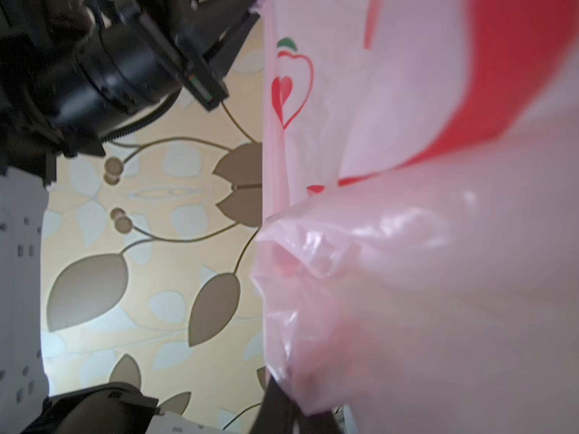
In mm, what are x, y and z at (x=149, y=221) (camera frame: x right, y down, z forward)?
(-254, 8, 446)

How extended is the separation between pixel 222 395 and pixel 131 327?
23.5cm

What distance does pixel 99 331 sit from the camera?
17.79 inches

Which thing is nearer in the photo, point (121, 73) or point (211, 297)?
point (121, 73)

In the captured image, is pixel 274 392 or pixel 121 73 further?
pixel 121 73

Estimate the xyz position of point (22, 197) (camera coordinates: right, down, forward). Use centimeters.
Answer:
(-21.6, -1.5, 20.0)

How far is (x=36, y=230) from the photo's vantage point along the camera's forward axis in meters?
0.21

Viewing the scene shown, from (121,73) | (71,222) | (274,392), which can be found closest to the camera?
(274,392)

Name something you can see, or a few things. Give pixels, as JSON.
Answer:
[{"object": "bag", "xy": [429, 262]}]

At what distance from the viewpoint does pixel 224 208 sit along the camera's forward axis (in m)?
0.47

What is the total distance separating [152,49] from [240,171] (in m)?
0.30

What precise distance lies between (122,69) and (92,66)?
2.3cm

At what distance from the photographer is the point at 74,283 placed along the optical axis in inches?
16.94

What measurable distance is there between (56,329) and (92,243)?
5.99 inches

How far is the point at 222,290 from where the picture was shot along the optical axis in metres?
0.50

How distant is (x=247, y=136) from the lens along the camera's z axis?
46.5 centimetres

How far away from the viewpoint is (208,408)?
0.53m

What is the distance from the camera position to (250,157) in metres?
0.47
